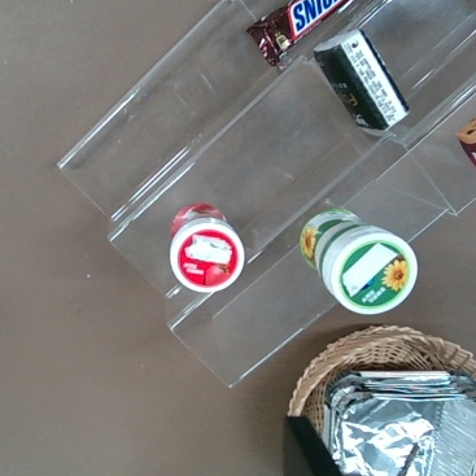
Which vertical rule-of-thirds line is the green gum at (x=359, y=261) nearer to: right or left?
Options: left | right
right
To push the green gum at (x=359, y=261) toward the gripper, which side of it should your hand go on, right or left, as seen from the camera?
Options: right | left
right
